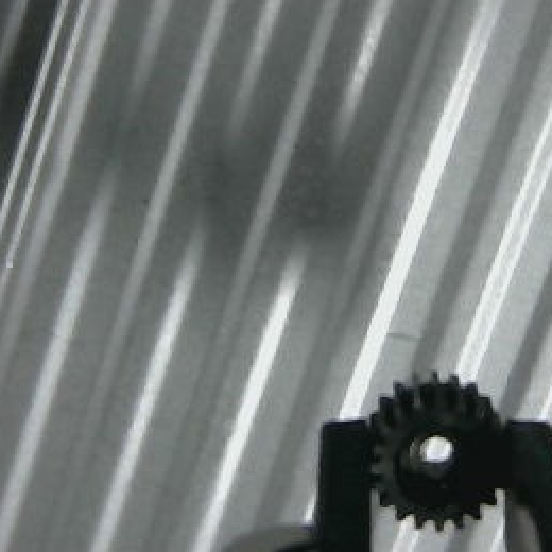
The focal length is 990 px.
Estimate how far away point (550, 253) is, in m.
0.200
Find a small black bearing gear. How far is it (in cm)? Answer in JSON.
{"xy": [436, 429], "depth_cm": 14.6}
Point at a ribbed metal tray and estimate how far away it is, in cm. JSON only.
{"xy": [502, 5], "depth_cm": 19.2}
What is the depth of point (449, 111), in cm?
19.5
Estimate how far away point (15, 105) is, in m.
0.191
